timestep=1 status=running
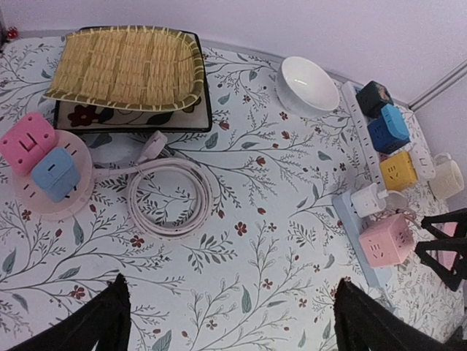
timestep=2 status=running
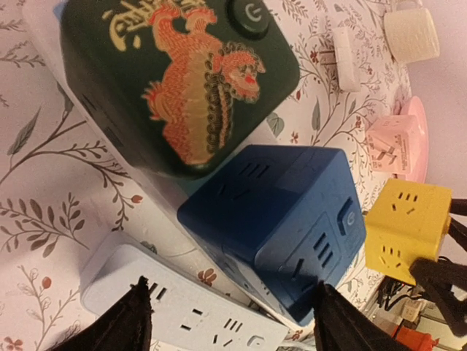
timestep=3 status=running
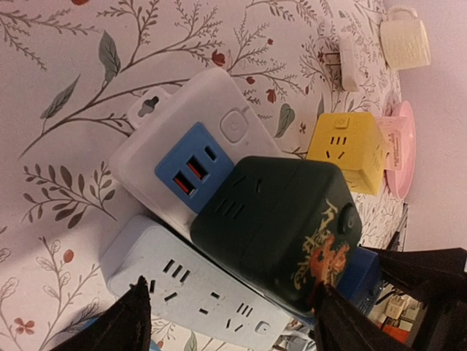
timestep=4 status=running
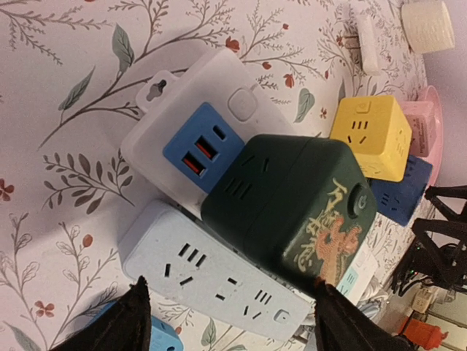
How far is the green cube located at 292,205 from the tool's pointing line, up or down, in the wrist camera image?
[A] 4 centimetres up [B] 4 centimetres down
A
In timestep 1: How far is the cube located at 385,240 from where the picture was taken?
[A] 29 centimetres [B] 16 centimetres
A
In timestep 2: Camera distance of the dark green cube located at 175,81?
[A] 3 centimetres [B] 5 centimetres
B
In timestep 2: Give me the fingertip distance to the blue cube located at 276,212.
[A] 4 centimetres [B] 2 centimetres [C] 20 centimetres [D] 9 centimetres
A
